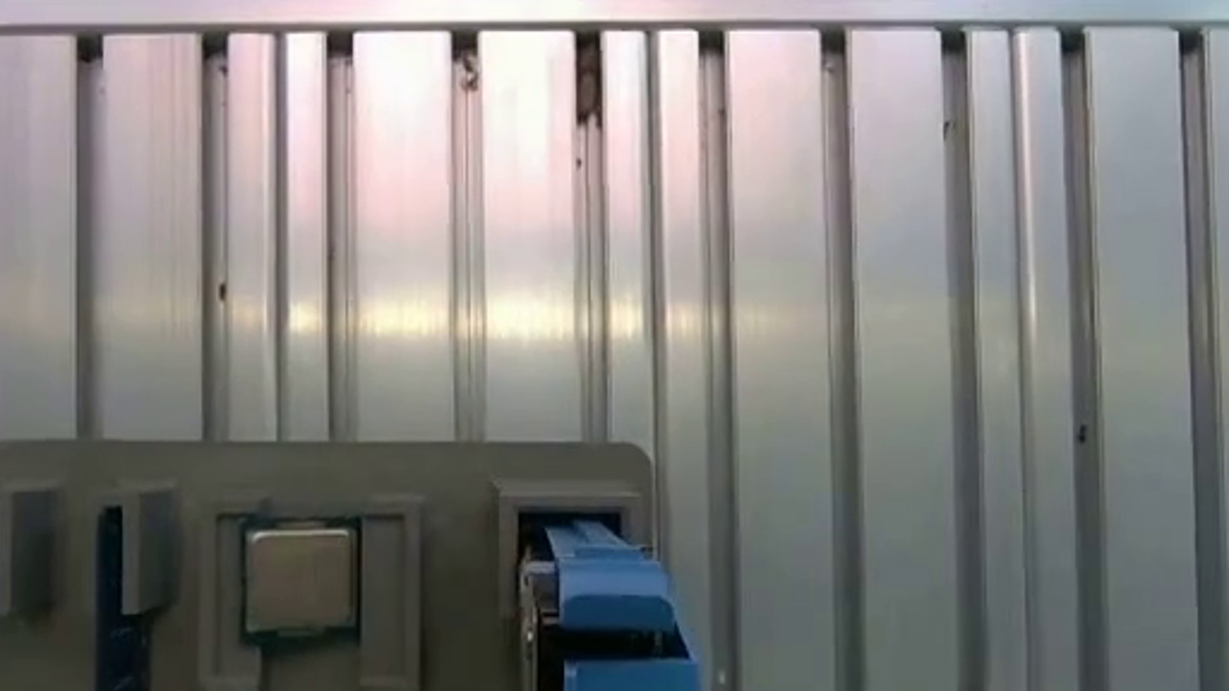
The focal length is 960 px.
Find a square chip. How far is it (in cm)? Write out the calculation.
Position in the image: (298, 577)
Endpoints: (246, 578), (356, 578)
Size in the image = 356 - 246 = 110 px
Physical size: about 3.2 cm
Depth = focal length * physical size / size in the image = 960 * 3.2 / 110 = 27.9 cm
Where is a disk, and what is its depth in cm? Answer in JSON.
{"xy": [620, 677], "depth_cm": 14.1}
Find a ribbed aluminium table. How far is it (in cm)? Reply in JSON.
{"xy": [930, 322], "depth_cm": 30.8}
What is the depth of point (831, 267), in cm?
30.9
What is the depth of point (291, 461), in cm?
29.2
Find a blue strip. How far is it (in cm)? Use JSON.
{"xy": [118, 677], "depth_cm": 27.2}
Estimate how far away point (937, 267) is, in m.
0.308
